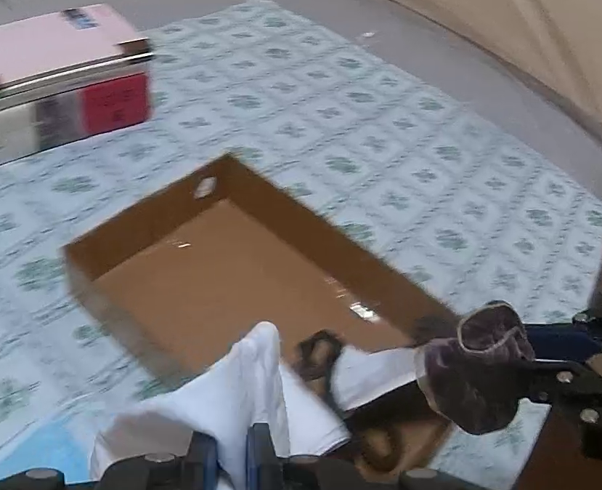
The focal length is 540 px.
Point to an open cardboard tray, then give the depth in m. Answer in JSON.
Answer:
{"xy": [250, 249], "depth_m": 0.558}

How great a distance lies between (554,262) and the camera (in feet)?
2.313

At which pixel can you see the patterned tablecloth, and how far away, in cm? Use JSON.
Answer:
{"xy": [396, 133], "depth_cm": 82.1}

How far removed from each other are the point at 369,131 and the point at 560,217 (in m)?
0.332

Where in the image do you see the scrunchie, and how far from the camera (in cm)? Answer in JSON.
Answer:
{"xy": [476, 373], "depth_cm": 23.4}

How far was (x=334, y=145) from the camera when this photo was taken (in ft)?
2.445

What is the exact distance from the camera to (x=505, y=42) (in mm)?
1181

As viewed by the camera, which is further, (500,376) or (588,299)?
(588,299)

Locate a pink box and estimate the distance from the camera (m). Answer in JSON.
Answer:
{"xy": [54, 75], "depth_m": 0.558}

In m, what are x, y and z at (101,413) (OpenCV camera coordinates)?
(-0.159, 0.134, 0.398)

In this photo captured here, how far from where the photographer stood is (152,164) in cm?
62.1

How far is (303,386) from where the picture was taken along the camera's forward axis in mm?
426

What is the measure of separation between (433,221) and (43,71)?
51.0 centimetres

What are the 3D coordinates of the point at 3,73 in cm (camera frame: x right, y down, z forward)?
(-33.2, -20.7, 53.1)

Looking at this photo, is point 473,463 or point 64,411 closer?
point 64,411

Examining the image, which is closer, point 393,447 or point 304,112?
point 393,447

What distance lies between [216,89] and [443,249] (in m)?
0.400

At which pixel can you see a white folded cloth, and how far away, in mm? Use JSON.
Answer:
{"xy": [250, 395], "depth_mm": 141}

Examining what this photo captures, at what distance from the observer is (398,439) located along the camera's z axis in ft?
1.359

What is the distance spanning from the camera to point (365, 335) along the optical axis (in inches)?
20.27

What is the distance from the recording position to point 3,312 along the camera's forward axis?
1.431 feet

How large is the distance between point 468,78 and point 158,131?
699mm
